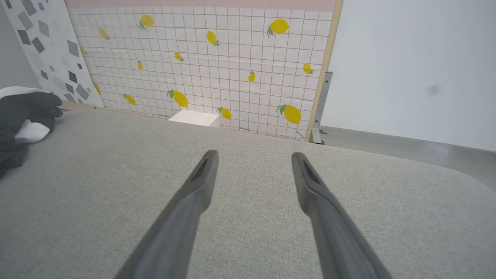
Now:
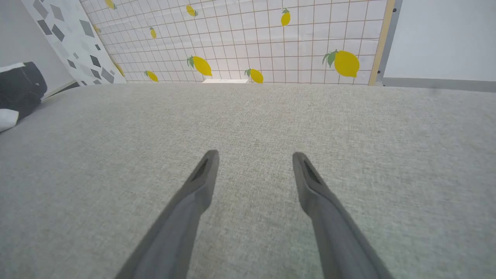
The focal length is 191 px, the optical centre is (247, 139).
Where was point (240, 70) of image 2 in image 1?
[213, 107]
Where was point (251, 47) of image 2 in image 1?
[224, 91]
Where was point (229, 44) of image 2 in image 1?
[206, 86]
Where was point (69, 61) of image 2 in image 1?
[42, 72]
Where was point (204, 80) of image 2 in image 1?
[181, 110]
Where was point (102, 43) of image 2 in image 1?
[85, 63]
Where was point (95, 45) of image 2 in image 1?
[77, 63]
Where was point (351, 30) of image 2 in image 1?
[296, 93]
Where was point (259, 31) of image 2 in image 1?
[231, 82]
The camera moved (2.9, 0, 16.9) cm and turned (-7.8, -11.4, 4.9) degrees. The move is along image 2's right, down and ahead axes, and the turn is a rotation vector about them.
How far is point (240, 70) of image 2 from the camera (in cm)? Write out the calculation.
Same point in image 1: (213, 107)
Lens distortion: small
Without the rotation = (213, 107) rotated by (7.8, 11.4, -4.9) degrees = (247, 82)
Shift in y = 82 - 70 = 12 px
Pixels from centre = 82 - 139 = -57 px
Depth = (focal length * move down - pixels from centre * move ahead) / shift = (191 * 0 - (-57) * 16.9) / 12 = (0 - (-963.3)) / 12 = 963.3 / 12 = 80.3 cm
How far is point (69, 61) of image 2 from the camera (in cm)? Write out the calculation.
Same point in image 1: (42, 72)
Lens distortion: too large to triangulate
Depth ~ 117.9 cm
